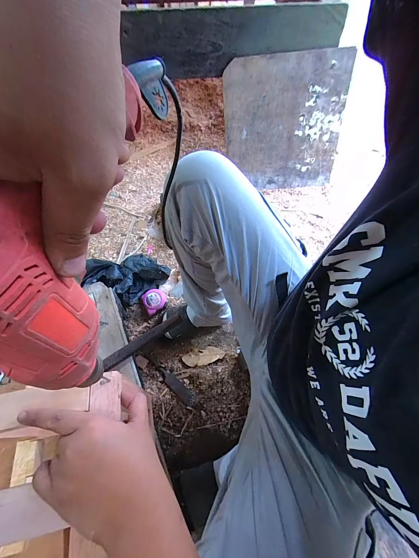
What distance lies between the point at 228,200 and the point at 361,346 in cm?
27.0

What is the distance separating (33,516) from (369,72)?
5.122ft

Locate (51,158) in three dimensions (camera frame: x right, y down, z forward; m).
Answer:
(-0.062, -0.047, 0.094)

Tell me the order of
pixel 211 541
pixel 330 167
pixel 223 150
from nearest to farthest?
pixel 211 541 → pixel 330 167 → pixel 223 150

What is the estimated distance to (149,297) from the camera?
0.817 metres

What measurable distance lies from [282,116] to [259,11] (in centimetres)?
31.8

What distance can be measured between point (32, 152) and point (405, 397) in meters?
0.242

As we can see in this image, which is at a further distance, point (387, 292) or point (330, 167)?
point (330, 167)

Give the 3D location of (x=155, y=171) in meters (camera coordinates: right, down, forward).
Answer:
(-0.277, -0.552, 1.224)

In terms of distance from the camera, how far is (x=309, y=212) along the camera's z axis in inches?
42.65

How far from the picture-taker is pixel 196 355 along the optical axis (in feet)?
2.517

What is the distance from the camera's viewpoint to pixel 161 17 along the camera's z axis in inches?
29.77

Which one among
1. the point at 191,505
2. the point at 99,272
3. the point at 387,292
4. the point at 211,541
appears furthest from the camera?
the point at 99,272

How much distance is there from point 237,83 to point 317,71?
306 millimetres

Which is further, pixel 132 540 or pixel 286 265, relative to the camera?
pixel 286 265

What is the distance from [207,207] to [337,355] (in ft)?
0.883

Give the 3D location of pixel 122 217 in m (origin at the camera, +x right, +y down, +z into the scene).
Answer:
(-0.382, -0.269, 1.050)

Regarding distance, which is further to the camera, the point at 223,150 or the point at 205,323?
the point at 223,150

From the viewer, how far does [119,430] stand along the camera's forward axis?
253 millimetres

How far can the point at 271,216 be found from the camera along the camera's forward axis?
0.410m

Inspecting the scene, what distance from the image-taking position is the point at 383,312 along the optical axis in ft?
0.578

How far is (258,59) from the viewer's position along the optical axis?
2.805 feet

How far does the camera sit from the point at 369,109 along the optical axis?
1.116 metres
